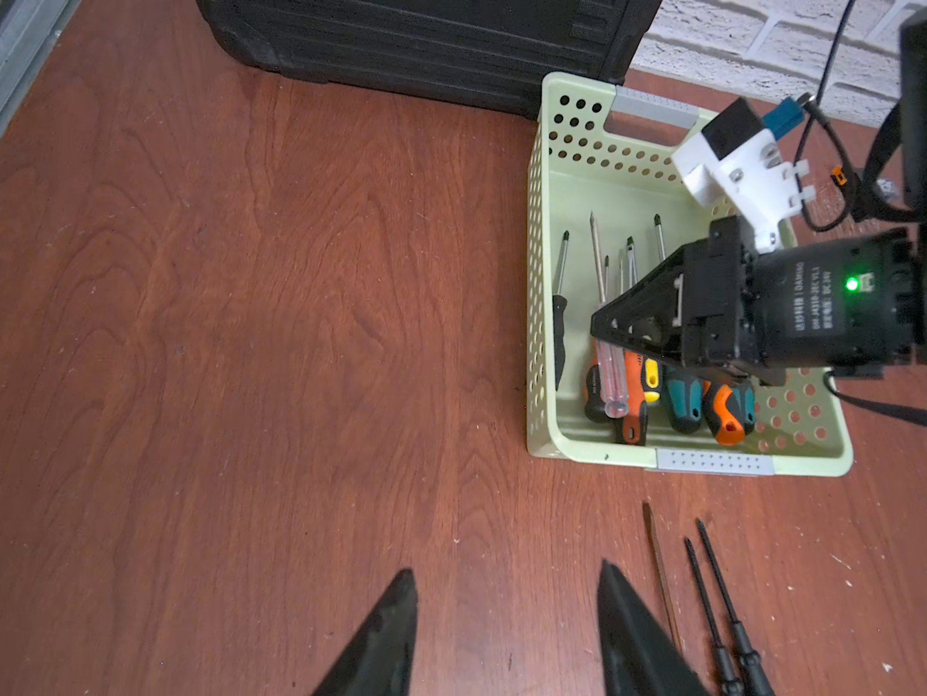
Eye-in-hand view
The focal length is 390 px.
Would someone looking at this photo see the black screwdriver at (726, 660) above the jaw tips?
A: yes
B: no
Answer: B
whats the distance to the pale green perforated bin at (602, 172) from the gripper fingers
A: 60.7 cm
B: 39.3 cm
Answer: B
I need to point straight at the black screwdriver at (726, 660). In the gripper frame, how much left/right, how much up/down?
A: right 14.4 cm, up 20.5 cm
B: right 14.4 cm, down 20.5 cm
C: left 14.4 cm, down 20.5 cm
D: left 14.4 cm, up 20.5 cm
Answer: B
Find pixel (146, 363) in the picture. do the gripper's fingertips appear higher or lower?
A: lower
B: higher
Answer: A
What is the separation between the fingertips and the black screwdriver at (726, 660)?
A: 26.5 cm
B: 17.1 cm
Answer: A
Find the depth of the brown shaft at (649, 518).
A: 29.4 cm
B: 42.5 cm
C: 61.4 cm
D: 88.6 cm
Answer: A
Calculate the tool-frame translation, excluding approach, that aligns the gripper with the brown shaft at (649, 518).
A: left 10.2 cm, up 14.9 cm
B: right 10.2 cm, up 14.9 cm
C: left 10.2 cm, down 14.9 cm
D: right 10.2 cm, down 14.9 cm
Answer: D
